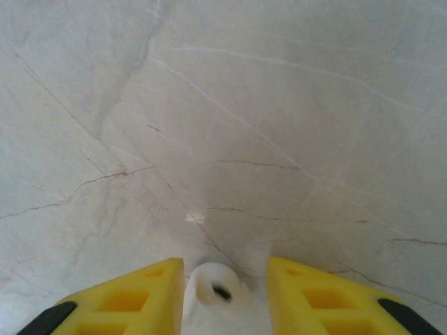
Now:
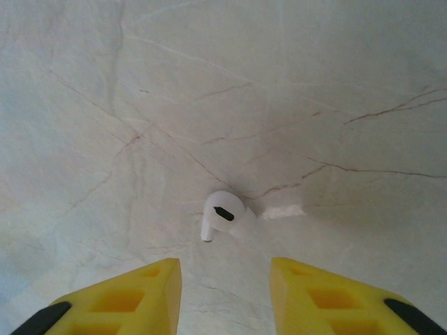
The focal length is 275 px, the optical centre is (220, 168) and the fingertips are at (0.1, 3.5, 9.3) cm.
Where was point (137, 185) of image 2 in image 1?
[103, 222]
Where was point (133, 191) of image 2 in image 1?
[96, 227]
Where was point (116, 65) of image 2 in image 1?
[124, 86]
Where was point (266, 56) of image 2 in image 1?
[328, 148]
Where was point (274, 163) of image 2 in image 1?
[292, 252]
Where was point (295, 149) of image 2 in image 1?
[323, 246]
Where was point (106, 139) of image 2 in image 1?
[77, 161]
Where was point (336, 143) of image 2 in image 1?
[370, 254]
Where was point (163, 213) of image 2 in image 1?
[129, 260]
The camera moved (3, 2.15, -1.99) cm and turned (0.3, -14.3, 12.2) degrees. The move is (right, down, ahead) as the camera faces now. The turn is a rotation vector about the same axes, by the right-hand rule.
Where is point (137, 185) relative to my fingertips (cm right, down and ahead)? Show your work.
Same point in image 1: (103, 222)
Lens distortion: small
Without the rotation = (103, 222) rotated by (-0.3, 14.3, -12.2) degrees = (190, 235)
Parallax in x = 190 - 137 = 53 px
Pixels from centre = 190 - 220 = -30 px
Depth = (focal length * move right - pixels from centre * move ahead) / parallax = (275 * 3 - (-30) * (-1.99)) / 53 = (825 - 59.7) / 53 = 765.3 / 53 = 14.4 cm
Right of the camera = (x - centre x) * depth / focal length = (137 - 220) * 14.4 / 275 = -4.3 cm
Down from the camera = (y - centre y) * depth / focal length = (185 - 168) * 14.4 / 275 = 0.9 cm
From the fingertips = (right, down, depth) - fingertips = (-4.3, 0.9, 14.4) - (0.1, 3.5, 9.3) = (-4.4, -2.6, 5.1) cm
Would the fingertips close on that exact spot? no
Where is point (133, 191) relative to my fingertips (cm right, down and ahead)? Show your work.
Same point in image 1: (96, 227)
Lens distortion: small
Without the rotation = (96, 227) rotated by (-0.3, 14.3, -12.2) degrees = (185, 241)
Parallax in x = 185 - 133 = 52 px
Pixels from centre = 185 - 220 = -35 px
Depth = (focal length * move right - pixels from centre * move ahead) / parallax = (275 * 3 - (-35) * (-1.99)) / 52 = (825 - 69.65) / 52 = 755.35 / 52 = 14.5 cm
Right of the camera = (x - centre x) * depth / focal length = (133 - 220) * 14.5 / 275 = -4.6 cm
Down from the camera = (y - centre y) * depth / focal length = (191 - 168) * 14.5 / 275 = 1.2 cm
From the fingertips = (right, down, depth) - fingertips = (-4.6, 1.2, 14.5) - (0.1, 3.5, 9.3) = (-4.7, -2.3, 5.2) cm
Would the fingertips close on that exact spot? no
